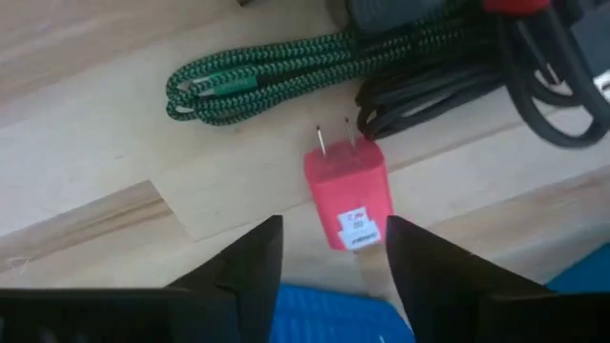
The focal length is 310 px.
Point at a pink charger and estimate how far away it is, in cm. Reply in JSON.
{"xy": [346, 171], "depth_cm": 12.7}
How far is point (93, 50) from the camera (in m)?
0.123
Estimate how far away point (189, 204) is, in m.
0.160
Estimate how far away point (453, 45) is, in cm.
11.9
